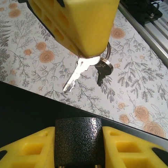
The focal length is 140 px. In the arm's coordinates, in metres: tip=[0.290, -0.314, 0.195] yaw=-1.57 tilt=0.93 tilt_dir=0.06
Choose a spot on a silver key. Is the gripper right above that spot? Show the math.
Silver key: pixel (76, 75)
Spot straight below the gripper: (79, 134)
Gap right in the image ≈ 0.001 m
Gap up in the image ≈ 0.032 m
Image right, in the arm's axes = (cos(yaw), sin(yaw)) = (cos(-1.57), sin(-1.57)) = (0.001, -1.000)
Image up, in the arm's axes = (-sin(yaw), cos(yaw)) = (1.000, 0.001)
Move = gap right × image right + gap up × image up = 0.001 × (0.001, -1.000) + 0.032 × (1.000, 0.001) = (0.032, -0.001) m
Goal = tip + move = (0.290, -0.314) + (0.032, -0.001) = (0.322, -0.315) m
Length of the move = √(0.032² + (-0.001)²) = 0.032 m
Lined up (within 0.02 m)? 0.032 ≥ 0.02, so no
